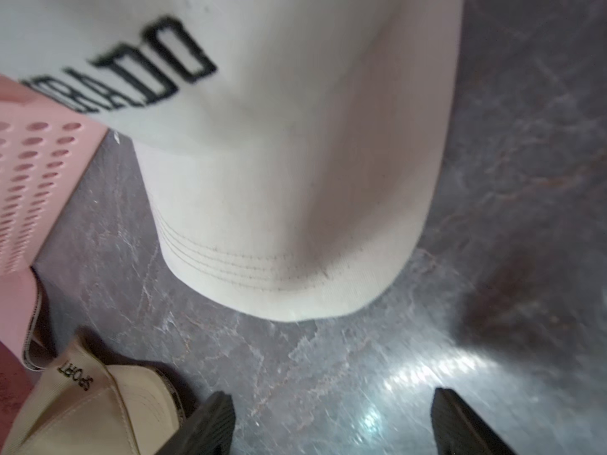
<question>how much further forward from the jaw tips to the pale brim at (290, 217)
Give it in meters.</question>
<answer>0.050 m</answer>
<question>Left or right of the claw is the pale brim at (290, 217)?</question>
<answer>left</answer>
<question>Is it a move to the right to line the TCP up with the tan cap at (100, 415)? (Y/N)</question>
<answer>N</answer>
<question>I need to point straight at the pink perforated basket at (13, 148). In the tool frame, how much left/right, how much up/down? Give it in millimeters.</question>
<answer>180 mm to the left, then 63 mm up</answer>
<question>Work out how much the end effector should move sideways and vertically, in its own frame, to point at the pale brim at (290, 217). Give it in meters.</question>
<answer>0.017 m to the left, then 0.044 m up</answer>
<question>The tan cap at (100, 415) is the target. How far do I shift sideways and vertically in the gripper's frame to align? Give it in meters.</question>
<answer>0.204 m to the left, then 0.149 m down</answer>
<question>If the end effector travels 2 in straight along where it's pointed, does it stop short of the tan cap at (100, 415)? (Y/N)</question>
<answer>Y</answer>
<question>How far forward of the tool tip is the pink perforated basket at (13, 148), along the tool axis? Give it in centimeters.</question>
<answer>10.2 cm</answer>
